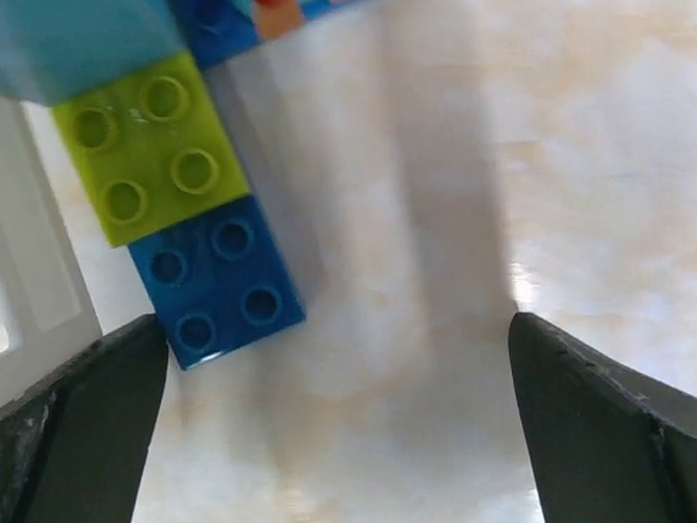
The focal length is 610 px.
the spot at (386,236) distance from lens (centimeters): 15.0
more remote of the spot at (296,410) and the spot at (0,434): spot at (296,410)
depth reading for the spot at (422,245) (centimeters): 15.0
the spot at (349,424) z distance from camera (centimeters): 15.5
